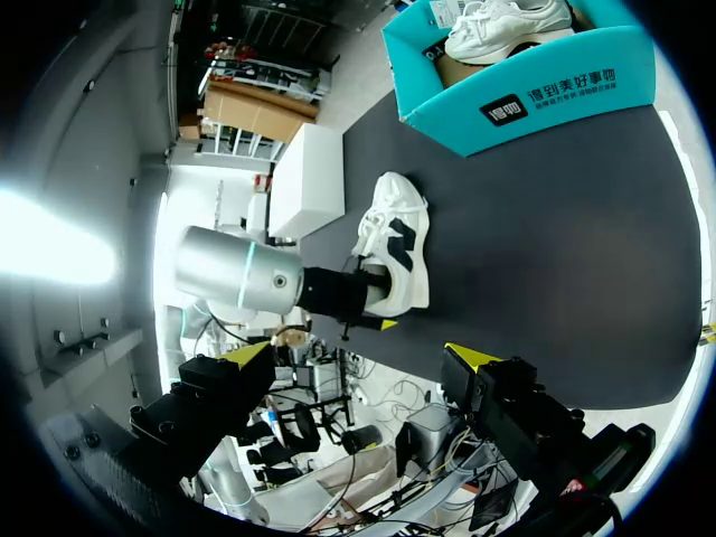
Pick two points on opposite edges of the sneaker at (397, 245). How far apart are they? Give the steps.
Actual span ≈ 12.6 cm
Edge pixels: (356, 245), (423, 245)
Apparent span = 423 - 356 = 67 px
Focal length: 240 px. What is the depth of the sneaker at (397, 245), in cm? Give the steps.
Depth = focal length · actual span / apparent span = 240 · 12.6 / 67 = 45.1 cm
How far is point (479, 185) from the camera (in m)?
0.341
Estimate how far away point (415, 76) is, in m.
0.312
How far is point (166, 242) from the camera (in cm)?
343.3
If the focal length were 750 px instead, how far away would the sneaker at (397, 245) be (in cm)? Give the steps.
Depth = focal length · actual span / apparent span = 750 · 12.6 / 67 = 141.0 cm
